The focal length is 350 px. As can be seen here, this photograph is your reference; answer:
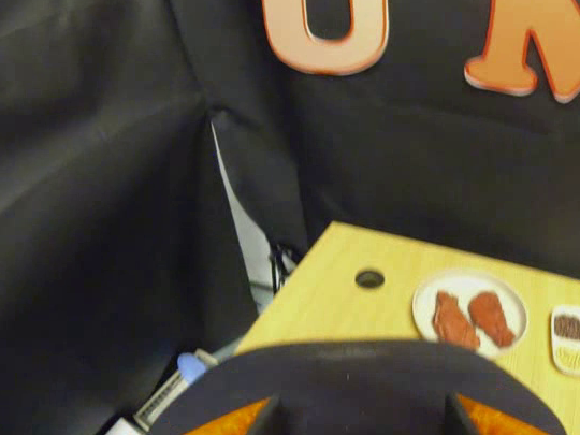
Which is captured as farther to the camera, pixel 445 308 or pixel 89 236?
pixel 89 236

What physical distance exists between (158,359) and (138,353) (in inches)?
4.77

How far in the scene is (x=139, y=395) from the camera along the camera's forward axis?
0.897 metres

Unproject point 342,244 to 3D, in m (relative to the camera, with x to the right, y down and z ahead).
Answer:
(0.114, 0.067, 0.748)

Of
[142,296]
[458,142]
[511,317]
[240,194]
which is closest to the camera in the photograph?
[511,317]

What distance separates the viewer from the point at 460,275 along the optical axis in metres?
0.582

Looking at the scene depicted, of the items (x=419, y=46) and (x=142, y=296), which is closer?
(x=419, y=46)

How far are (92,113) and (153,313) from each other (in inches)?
25.03

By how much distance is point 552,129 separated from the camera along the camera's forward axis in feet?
1.450

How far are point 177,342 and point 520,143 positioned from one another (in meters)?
1.158

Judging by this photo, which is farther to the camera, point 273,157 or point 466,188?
point 273,157

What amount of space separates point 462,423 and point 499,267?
61.3cm

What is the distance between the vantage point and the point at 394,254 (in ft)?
2.279

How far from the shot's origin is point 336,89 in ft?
2.216

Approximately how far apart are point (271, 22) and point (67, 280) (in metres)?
0.746

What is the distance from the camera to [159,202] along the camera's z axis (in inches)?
33.26

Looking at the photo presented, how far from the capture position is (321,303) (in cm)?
59.3

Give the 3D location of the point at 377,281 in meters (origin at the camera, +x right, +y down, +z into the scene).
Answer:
(0.165, 0.138, 0.623)

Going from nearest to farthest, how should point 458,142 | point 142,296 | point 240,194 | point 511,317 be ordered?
1. point 511,317
2. point 458,142
3. point 142,296
4. point 240,194

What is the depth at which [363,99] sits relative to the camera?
0.651 m

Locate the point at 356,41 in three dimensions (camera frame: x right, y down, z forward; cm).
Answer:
(10.4, -38.9, 57.4)

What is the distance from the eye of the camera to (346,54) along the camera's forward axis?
0.605 meters

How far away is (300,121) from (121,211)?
478 mm
